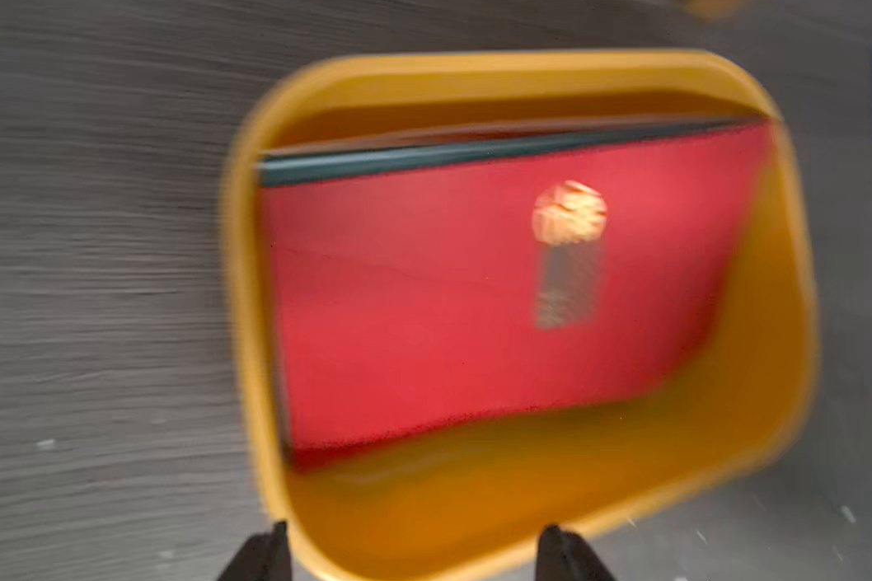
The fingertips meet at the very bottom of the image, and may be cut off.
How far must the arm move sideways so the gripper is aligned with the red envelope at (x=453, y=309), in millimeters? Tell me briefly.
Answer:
Approximately 20 mm to the right.
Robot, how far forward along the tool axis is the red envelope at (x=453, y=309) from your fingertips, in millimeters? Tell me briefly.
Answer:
Around 111 mm to go.
